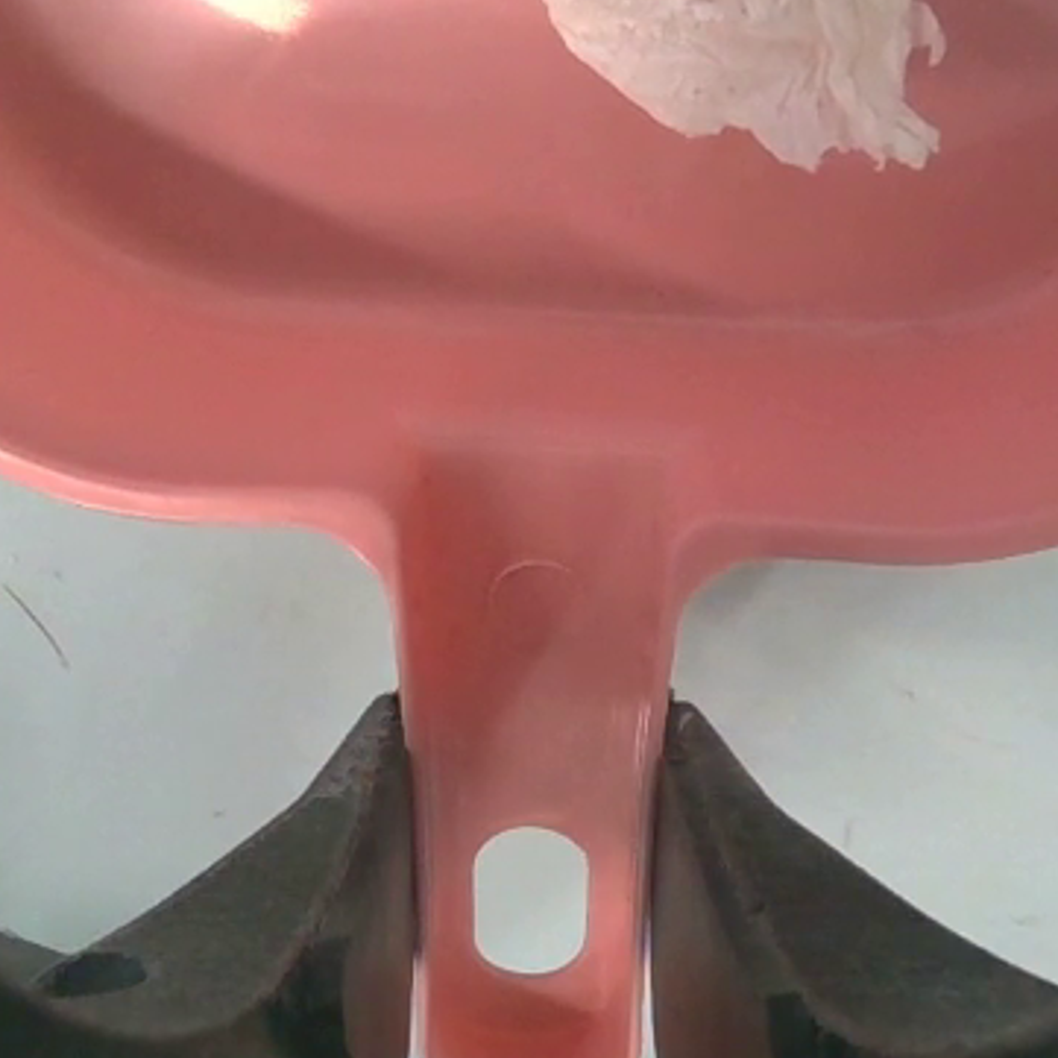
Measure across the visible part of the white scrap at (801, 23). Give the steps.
Actual size ~ 3.5 cm
Endpoints: (555, 23), (939, 23)
Size in pixels = 939 - 555 = 384 px
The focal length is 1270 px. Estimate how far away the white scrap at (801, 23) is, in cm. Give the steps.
Depth = focal length * actual size / size in pixels = 1270 * 3.5 / 384 = 11.6 cm
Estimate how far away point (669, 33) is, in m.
0.11
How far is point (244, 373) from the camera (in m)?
0.13
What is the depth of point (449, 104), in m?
0.12
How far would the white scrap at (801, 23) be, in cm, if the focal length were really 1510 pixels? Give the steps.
Depth = focal length * actual size / size in pixels = 1510 * 3.5 / 384 = 13.8 cm
